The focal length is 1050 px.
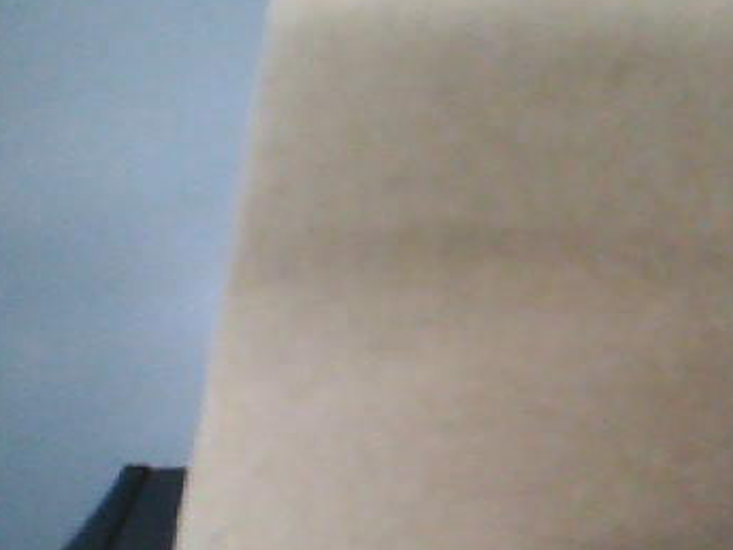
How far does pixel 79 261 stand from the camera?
4.155 ft

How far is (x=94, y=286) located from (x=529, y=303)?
120.4cm

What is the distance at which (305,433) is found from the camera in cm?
8.4

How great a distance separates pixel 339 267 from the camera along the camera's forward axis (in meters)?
0.086

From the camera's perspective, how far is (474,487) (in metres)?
0.082

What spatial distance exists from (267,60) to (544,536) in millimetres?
44

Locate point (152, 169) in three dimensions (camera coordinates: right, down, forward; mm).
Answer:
(-262, -131, 1339)

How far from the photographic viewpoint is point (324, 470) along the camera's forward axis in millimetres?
84

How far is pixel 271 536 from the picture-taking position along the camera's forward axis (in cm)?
8.3

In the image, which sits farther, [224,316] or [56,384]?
[56,384]

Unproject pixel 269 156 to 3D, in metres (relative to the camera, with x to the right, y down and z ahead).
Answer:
(-0.008, -0.010, 0.087)

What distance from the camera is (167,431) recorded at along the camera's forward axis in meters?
1.193

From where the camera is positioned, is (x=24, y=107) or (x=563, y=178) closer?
(x=563, y=178)

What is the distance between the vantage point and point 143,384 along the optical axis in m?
1.229

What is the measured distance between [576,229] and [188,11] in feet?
4.721

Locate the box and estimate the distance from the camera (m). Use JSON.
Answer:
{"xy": [591, 237], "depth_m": 0.081}

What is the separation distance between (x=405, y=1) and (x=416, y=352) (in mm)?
29

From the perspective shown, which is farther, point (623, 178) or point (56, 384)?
point (56, 384)
